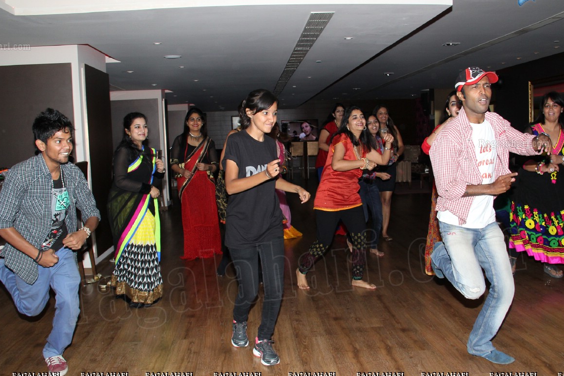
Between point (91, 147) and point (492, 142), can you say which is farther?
point (91, 147)

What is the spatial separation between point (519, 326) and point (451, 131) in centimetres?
163

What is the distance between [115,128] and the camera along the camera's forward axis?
33.2 feet

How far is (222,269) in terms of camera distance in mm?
4939

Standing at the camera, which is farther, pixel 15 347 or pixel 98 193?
pixel 98 193

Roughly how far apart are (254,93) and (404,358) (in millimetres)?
1806

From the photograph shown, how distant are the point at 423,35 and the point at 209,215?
347 cm

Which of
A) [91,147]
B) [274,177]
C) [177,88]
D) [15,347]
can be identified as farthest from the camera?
[177,88]

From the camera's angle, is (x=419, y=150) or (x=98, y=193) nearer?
(x=98, y=193)

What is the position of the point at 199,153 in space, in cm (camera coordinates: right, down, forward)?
(-91, -38, 550)

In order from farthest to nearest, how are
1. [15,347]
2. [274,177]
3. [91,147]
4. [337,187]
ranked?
[91,147] > [337,187] > [15,347] > [274,177]

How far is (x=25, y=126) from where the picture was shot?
5212 mm

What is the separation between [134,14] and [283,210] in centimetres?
288

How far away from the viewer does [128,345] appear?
332cm

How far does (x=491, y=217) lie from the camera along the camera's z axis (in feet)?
8.78

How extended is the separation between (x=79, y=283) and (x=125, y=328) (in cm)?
87

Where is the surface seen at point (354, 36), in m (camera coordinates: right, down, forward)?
(0.80, -1.66, 5.46)

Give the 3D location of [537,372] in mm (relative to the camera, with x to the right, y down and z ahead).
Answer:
(1420, 1028, 2695)

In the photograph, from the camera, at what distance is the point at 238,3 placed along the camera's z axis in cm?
407

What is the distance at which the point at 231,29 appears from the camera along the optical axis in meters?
4.95

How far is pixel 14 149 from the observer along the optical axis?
5.24m

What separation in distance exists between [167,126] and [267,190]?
8.28m

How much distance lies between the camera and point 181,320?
12.3 feet
